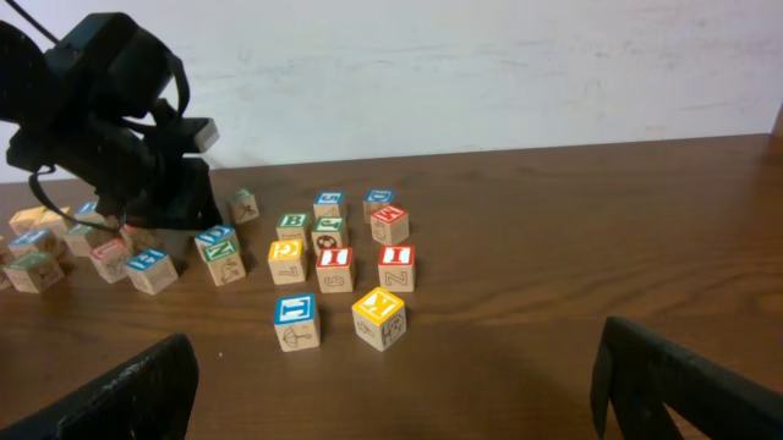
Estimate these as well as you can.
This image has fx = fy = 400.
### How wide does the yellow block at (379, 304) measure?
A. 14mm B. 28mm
B. 28mm

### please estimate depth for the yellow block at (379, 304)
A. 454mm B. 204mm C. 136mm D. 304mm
D. 304mm

